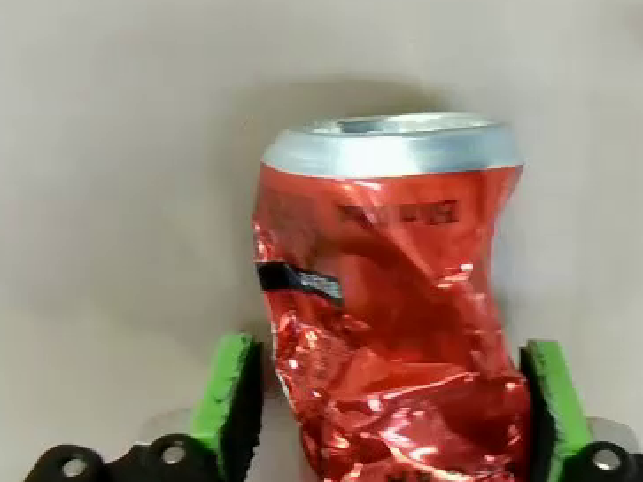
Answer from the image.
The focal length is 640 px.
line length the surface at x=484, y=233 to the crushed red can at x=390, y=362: 3 cm
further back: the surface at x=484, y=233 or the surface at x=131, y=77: the surface at x=131, y=77
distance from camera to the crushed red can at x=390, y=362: 12 cm
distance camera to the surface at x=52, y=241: 14 cm
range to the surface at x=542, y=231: 16 cm
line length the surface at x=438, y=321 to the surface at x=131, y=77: 8 cm
